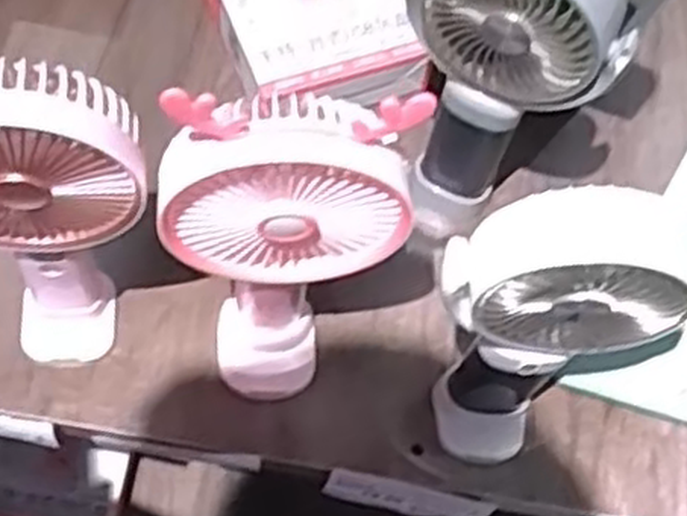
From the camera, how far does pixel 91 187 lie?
0.420 meters

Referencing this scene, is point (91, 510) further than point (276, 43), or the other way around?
point (91, 510)

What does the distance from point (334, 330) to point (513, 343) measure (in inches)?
5.94

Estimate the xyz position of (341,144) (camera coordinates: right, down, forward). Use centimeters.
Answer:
(-0.1, -4.6, 39.8)

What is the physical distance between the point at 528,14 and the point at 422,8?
0.187 ft

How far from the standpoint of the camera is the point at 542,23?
1.541 ft

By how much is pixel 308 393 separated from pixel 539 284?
20.0 cm

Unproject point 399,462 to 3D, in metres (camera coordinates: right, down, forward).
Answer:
(0.032, 0.118, 0.554)

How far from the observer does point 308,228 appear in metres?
0.436

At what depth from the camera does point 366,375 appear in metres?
0.566

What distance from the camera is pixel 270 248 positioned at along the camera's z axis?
1.536 feet

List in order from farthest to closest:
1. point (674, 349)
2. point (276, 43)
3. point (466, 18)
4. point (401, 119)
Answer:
point (276, 43)
point (674, 349)
point (466, 18)
point (401, 119)

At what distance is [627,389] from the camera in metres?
0.562

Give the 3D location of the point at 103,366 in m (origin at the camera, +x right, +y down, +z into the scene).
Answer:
(-0.139, 0.063, 0.550)

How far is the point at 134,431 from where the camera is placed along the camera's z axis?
0.538 m

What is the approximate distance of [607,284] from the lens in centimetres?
40.1

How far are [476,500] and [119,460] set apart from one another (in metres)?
0.386

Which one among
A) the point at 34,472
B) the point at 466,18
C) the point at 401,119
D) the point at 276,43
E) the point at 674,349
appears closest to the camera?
the point at 401,119

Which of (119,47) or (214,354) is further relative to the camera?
(119,47)

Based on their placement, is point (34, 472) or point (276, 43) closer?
point (276, 43)

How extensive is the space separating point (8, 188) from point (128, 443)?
0.183 metres

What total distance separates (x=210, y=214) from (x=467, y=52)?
0.554ft

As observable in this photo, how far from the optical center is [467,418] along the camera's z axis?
549 millimetres
